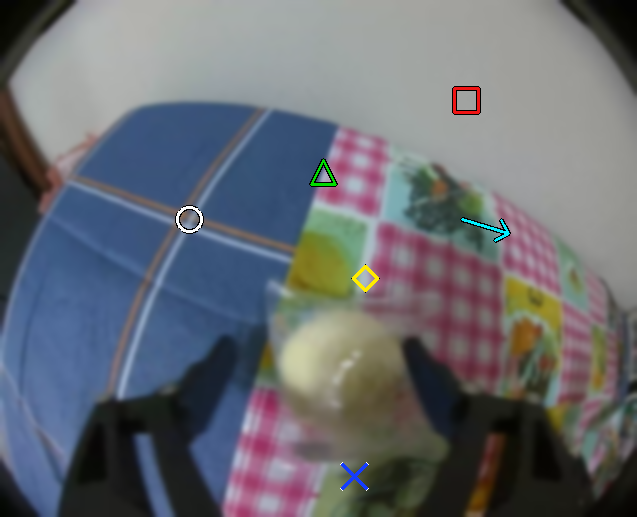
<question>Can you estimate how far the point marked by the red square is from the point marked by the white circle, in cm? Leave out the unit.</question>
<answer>24.2</answer>
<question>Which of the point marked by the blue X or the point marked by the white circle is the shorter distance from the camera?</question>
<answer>point marked by the blue X</answer>
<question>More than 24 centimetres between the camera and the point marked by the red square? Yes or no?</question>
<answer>No</answer>
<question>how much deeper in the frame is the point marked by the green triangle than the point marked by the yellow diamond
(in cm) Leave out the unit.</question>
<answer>2.4</answer>
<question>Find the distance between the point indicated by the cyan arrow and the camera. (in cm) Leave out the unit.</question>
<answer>18.0</answer>
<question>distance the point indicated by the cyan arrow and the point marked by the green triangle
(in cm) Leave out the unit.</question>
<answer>18.2</answer>
